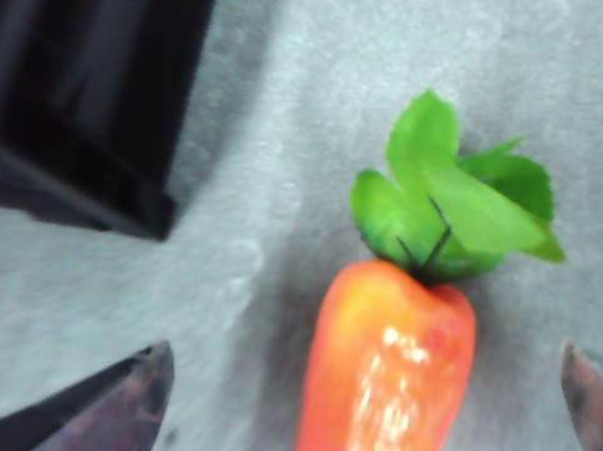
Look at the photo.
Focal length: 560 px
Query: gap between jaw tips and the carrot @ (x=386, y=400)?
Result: 11mm
